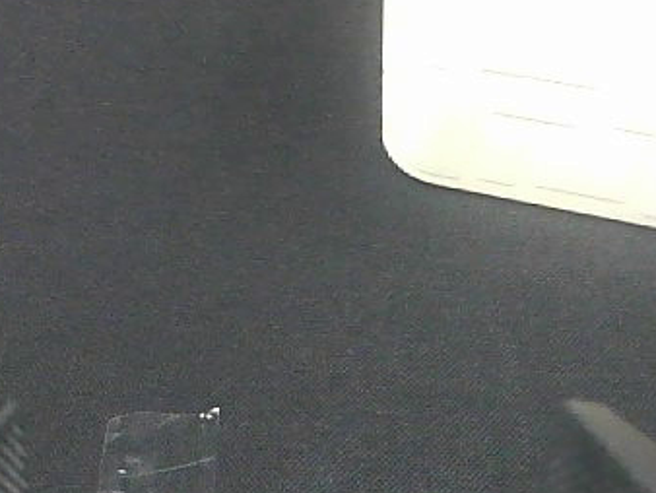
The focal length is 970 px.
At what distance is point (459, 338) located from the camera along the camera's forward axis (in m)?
0.397

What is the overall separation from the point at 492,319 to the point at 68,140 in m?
0.210

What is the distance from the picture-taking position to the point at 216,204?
17.00 inches

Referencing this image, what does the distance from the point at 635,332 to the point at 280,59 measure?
0.215 metres

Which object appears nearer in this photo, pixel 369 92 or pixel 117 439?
pixel 117 439

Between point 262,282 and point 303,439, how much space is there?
7.3 cm

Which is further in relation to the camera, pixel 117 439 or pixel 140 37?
pixel 140 37

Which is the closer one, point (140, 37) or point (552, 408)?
point (552, 408)

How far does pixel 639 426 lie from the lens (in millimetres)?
378

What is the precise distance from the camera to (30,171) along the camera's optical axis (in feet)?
1.434

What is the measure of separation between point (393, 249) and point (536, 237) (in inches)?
2.52

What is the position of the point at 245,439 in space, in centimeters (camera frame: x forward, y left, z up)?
(36.6, 3.1, -7.3)

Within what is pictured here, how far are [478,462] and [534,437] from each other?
2.5 centimetres

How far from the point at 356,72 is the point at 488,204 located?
10.1 centimetres

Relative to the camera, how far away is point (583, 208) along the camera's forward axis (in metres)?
0.435

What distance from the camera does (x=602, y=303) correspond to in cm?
41.2

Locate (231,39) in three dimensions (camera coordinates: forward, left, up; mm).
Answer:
(496, 49, 107)

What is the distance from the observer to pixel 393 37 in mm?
394

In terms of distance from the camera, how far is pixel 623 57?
361 mm

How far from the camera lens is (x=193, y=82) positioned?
18.76 inches

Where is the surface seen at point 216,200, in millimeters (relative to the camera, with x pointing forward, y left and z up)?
(433, 50, 21)
